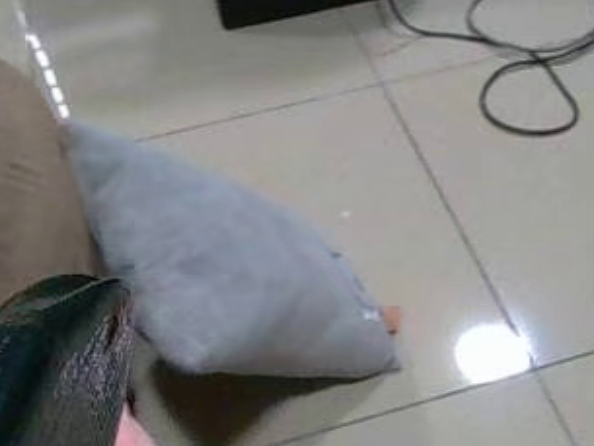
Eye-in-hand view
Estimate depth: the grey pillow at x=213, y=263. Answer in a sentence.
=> Along the camera's viewing axis, the grey pillow at x=213, y=263 is 67.4 cm out.
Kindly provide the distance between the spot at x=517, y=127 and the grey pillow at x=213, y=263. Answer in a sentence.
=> The Euclidean distance from the spot at x=517, y=127 to the grey pillow at x=213, y=263 measures 65.0 cm.
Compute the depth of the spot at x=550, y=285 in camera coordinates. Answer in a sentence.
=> The camera is separated from the spot at x=550, y=285 by 97.7 cm.
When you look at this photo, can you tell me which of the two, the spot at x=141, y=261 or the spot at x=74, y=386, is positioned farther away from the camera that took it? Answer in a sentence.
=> Between the spot at x=141, y=261 and the spot at x=74, y=386, the more distant from the lens is the spot at x=141, y=261.
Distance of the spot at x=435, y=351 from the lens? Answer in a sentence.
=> Along the camera's viewing axis, the spot at x=435, y=351 is 93.8 cm out.
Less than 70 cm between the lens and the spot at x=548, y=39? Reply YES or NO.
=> NO
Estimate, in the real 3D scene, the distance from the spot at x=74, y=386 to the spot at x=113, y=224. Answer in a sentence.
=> The 3D distance between the spot at x=74, y=386 and the spot at x=113, y=224 comes to 61.7 cm.
